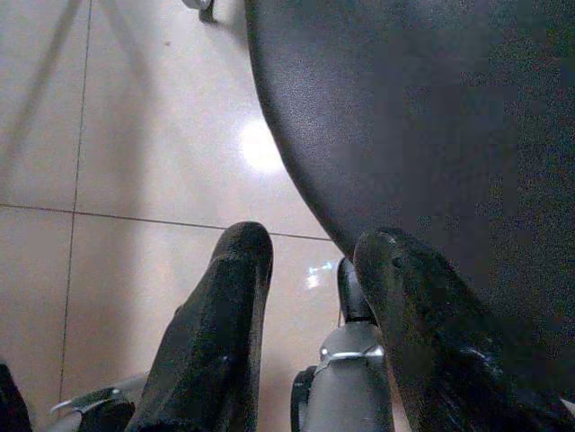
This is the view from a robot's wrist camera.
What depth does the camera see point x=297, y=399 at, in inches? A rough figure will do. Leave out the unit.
13
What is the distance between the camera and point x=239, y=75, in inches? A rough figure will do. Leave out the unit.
27
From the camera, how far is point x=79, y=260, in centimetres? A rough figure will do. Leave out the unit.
75
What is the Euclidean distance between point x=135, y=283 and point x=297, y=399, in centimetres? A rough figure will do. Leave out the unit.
51
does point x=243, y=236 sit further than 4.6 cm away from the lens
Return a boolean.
True
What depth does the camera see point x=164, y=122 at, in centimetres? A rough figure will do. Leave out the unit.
72
